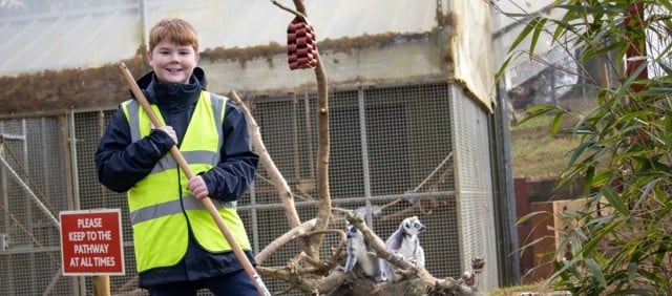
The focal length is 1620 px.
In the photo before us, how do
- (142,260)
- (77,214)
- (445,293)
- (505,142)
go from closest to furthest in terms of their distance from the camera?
(142,260), (77,214), (445,293), (505,142)

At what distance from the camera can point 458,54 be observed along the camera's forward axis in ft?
47.3

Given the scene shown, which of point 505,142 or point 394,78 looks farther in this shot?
point 505,142

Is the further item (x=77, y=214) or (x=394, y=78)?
(x=394, y=78)

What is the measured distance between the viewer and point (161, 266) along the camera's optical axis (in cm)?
531

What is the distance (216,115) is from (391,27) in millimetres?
8880

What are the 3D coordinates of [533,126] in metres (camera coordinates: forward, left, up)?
(21.34, -2.60, 0.28)

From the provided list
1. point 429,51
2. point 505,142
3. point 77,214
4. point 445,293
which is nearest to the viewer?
point 77,214

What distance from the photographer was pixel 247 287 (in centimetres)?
542

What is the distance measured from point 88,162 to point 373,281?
16.5 feet

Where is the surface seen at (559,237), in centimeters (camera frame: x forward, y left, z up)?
(1229, -169, -68)

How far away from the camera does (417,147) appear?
14.4 m

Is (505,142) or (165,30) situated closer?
(165,30)

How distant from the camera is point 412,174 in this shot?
14.4 m

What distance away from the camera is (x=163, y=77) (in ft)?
18.1

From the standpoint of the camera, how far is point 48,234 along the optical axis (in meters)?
15.3

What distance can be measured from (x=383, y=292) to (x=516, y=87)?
10830mm

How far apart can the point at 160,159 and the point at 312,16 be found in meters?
9.22

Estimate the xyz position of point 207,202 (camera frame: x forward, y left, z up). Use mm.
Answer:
(5240, 416, -175)

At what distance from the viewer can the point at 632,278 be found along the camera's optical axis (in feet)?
17.7

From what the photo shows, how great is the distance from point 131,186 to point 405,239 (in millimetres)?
6359

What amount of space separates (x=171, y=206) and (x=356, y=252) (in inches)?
223

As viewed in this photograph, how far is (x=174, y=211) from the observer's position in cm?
535
